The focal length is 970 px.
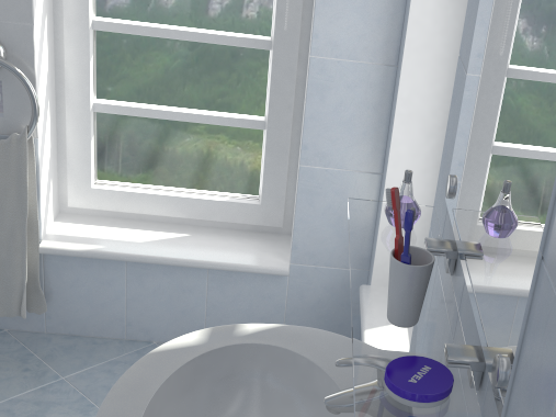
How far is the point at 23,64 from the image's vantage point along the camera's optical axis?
9.34 ft

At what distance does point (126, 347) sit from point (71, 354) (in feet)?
0.56

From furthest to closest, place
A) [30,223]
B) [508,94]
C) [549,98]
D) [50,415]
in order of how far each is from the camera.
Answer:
1. [30,223]
2. [50,415]
3. [508,94]
4. [549,98]

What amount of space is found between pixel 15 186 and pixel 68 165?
280 mm

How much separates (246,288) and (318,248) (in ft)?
0.89

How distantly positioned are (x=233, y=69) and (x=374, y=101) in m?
0.47

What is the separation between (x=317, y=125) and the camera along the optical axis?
287cm

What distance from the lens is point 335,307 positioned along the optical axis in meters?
3.12

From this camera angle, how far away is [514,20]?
122cm

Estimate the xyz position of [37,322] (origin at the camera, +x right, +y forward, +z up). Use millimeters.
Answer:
(-764, 3201, -366)

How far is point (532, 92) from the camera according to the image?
1085 mm

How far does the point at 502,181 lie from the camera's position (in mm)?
1192

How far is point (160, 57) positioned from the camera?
3029mm

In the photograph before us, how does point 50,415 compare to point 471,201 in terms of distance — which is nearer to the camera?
point 471,201

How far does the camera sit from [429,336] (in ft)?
4.12

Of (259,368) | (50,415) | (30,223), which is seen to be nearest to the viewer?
(259,368)

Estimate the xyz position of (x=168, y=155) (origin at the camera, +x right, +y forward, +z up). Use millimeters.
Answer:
(-344, 3159, 166)

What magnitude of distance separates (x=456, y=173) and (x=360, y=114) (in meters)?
1.32

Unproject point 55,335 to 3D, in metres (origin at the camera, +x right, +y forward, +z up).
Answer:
(-0.71, 3.21, -0.41)

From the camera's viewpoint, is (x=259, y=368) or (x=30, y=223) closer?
(x=259, y=368)

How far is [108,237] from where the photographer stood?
3130mm

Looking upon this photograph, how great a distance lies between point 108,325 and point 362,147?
3.34ft
